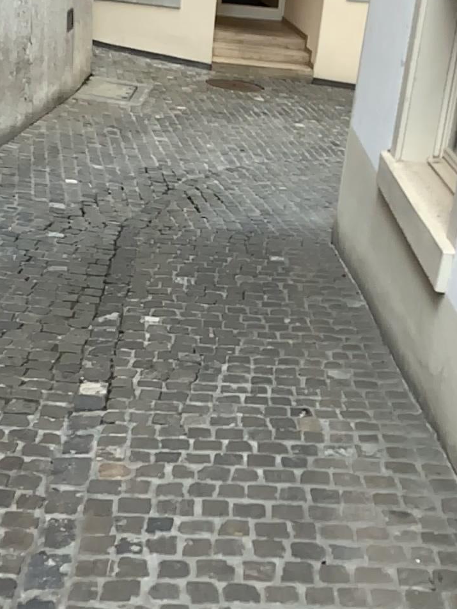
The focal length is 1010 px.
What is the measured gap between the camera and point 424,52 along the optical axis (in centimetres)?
471

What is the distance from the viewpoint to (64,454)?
332cm

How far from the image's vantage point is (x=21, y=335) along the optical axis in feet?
14.1

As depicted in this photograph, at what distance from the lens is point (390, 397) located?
13.0 ft

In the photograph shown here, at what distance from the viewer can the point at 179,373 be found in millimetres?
4043

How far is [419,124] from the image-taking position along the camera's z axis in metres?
4.80

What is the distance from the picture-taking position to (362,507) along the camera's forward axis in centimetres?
310

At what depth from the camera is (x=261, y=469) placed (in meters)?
3.31
